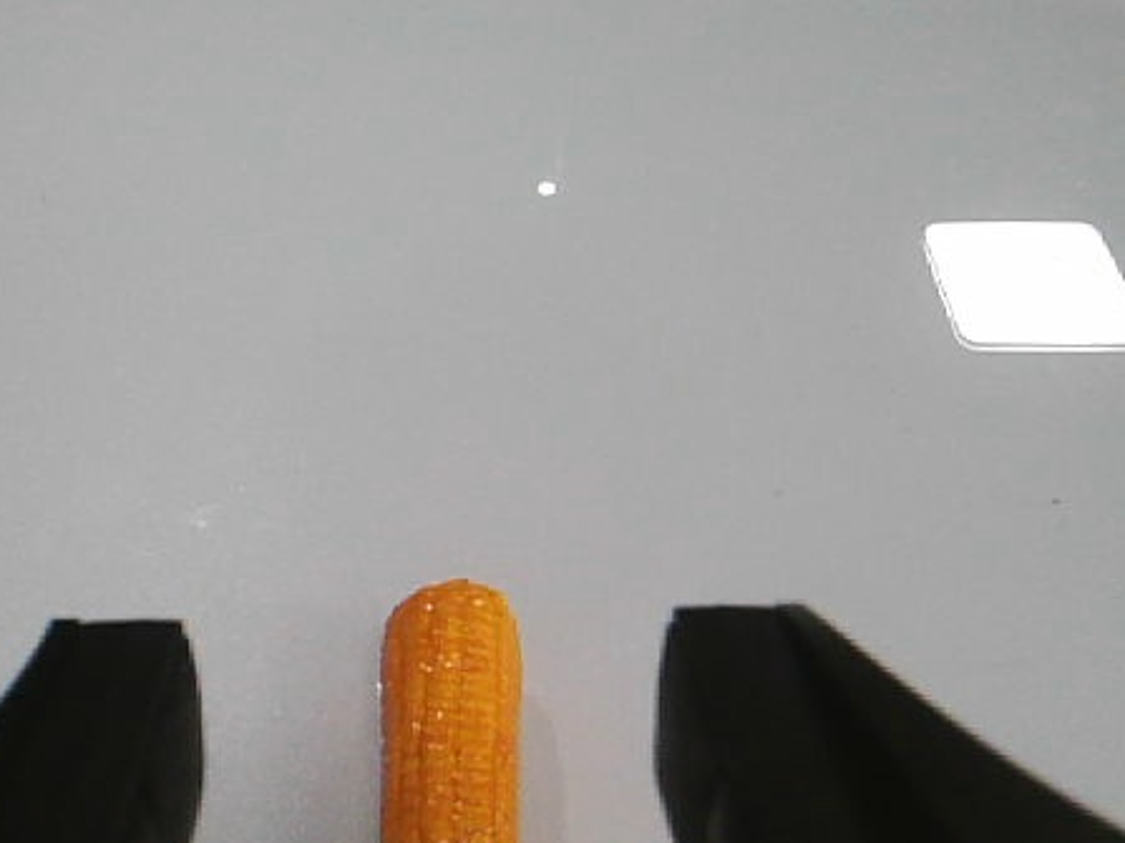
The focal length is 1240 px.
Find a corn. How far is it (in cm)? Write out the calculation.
Pixel: (449, 663)
Edge pixels: (383, 790), (517, 790)
Span in the image = 517 - 383 = 134 px
Actual span: about 3.7 cm
Distance from the camera = focal length * actual span / span in the image = 1240 * 3.7 / 134 = 34.2 cm
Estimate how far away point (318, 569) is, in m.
0.452
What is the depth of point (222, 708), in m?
0.414
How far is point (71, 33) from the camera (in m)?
0.730
